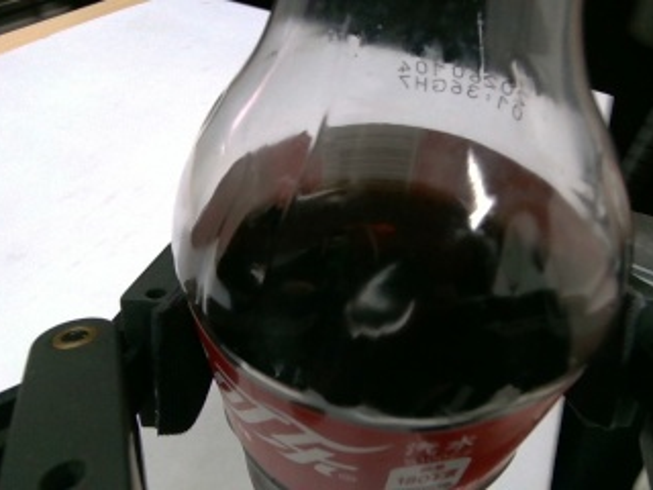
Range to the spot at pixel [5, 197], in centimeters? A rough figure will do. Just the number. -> 27
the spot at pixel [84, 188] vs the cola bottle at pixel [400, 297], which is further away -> spot at pixel [84, 188]
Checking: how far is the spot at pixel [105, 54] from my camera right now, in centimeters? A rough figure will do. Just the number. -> 42
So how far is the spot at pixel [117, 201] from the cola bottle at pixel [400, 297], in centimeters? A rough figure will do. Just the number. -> 26
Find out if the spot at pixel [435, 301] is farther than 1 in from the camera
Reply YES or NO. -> YES
